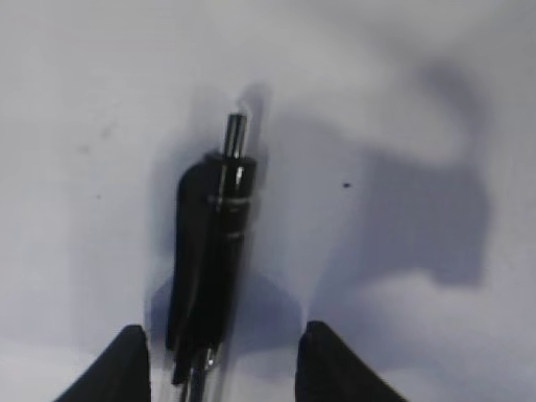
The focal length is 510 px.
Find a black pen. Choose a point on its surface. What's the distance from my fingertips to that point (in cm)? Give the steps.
Where the fingertips would meet: at (218, 338), depth ≈ 12.1 cm
Black pen: at (216, 187), depth ≈ 10.5 cm
Forward = object depth - fingertip depth = 10.5 - 12.1 = -1.6 cm
Right of the fingertips ≈ 0.0 cm
Down from the fingertips ≈ -3.4 cm
Straight-line distance = √(forward² + right² + down²) = √((-1.6)² + 0.0² + (-3.4)²) = 3.8 cm
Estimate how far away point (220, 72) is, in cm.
10.7
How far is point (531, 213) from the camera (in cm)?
10.9
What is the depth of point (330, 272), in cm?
11.7
